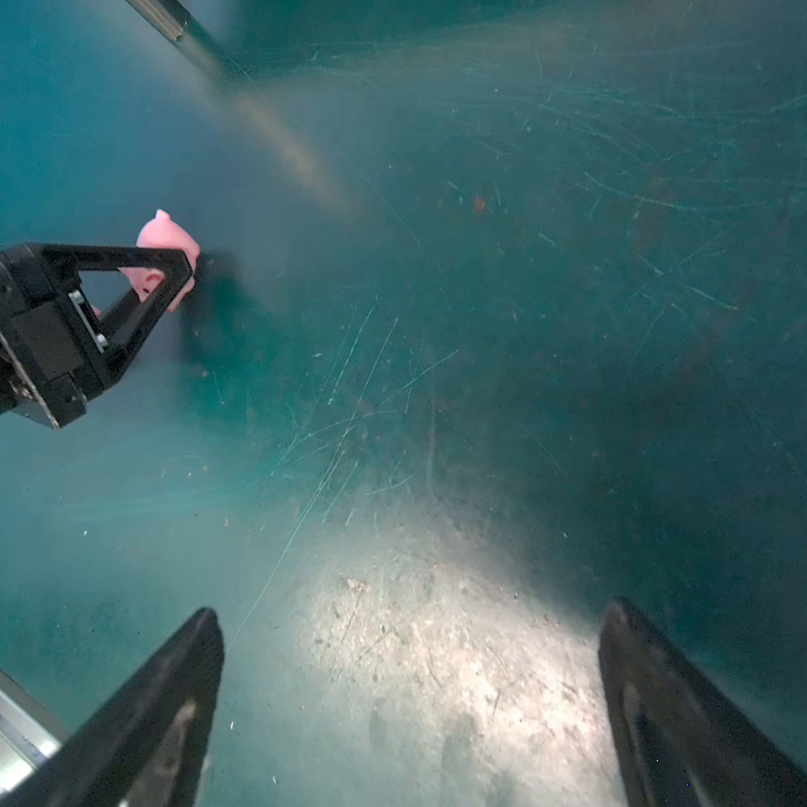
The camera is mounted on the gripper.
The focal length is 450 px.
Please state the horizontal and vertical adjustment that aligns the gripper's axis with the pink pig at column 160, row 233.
left by 129 millimeters and up by 39 millimeters
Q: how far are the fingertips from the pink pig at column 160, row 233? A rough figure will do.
237 millimeters
